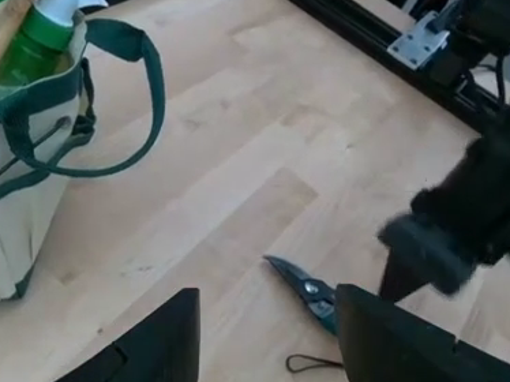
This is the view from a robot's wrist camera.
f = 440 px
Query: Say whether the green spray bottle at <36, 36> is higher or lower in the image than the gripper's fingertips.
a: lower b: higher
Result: b: higher
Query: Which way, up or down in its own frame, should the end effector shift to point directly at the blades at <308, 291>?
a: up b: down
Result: b: down
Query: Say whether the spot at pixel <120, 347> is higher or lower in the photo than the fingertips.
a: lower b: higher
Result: a: lower
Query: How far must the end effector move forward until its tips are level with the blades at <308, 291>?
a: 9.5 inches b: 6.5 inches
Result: a: 9.5 inches
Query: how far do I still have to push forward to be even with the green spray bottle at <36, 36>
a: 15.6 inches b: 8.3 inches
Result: b: 8.3 inches
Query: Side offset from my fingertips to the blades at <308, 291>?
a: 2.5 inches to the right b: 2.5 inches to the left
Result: a: 2.5 inches to the right
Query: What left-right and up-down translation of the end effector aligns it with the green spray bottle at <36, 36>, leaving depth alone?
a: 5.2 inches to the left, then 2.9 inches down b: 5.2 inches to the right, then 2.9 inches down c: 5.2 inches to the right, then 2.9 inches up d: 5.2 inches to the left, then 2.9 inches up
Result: d: 5.2 inches to the left, then 2.9 inches up
